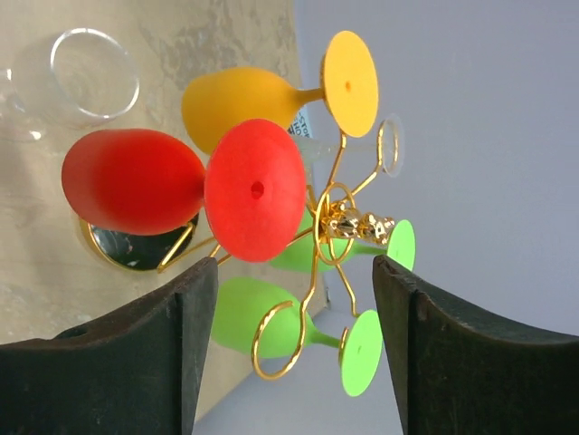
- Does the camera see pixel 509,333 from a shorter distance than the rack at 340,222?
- yes
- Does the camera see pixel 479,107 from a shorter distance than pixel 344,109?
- no
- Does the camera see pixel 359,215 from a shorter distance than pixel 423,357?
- no
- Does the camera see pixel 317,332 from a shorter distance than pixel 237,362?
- yes
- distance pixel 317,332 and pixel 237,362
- 34.6 centimeters
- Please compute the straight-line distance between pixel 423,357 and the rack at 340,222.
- 19.2 centimeters
